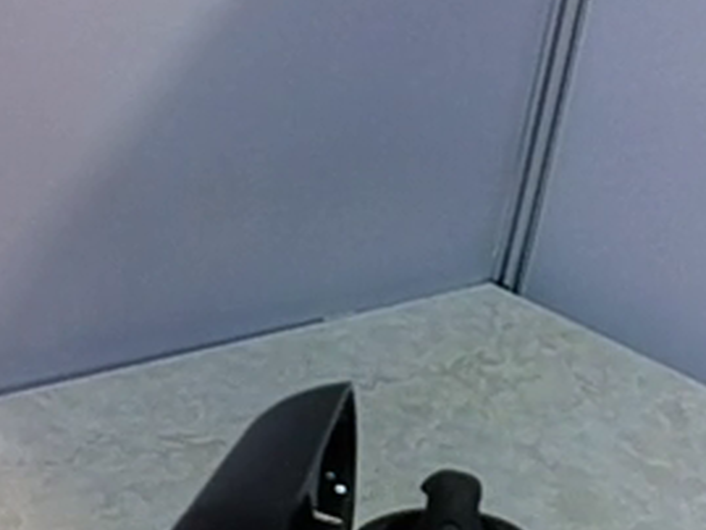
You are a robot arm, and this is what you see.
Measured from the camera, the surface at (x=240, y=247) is 79.5 centimeters away.
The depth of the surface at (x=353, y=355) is 80.8 centimeters.
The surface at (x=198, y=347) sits 80.7 centimeters from the camera.
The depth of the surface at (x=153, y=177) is 70.6 centimeters.
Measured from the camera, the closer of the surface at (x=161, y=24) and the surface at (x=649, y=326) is the surface at (x=161, y=24).
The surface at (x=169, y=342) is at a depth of 77.3 centimeters.
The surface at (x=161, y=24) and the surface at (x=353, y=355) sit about 33.8 centimeters from each other.
